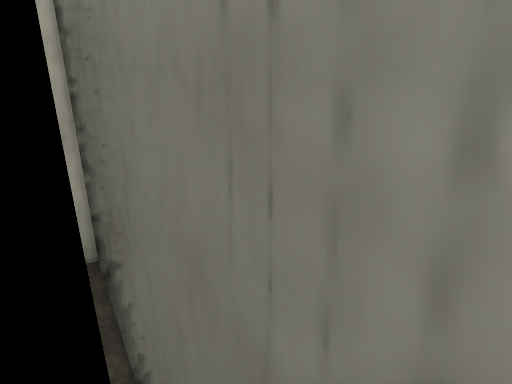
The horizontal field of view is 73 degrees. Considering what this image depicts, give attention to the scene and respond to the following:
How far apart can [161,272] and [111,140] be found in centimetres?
33.2

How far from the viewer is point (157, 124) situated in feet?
1.23

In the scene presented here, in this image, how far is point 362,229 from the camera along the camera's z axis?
139 mm

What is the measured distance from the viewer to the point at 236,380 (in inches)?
11.71

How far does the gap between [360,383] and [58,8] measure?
5.094 feet

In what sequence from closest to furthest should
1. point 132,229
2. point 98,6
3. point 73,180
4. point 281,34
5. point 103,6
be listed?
point 281,34
point 103,6
point 98,6
point 132,229
point 73,180

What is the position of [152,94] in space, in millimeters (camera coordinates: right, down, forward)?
(-111, -104, 372)

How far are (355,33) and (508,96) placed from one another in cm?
5.7

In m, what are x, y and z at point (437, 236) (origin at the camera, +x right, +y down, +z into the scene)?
(0.058, 0.014, 0.111)

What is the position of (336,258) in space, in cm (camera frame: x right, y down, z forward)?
(3.6, 3.0, 15.5)

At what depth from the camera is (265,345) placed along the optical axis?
0.772 feet

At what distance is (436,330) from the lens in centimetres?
11.7

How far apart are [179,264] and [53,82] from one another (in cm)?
149.7

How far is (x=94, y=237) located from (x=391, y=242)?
6.258ft

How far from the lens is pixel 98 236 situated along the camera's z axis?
1518mm

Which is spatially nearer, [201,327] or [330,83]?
[330,83]

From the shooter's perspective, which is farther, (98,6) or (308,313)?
(98,6)

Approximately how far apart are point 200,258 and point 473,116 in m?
0.27

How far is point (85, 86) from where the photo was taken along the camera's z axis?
0.93 metres

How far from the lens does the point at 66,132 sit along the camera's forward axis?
5.277ft

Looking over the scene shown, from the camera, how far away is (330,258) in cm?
15.9

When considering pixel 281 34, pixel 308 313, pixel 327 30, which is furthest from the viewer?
pixel 308 313

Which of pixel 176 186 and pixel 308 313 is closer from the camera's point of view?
pixel 308 313
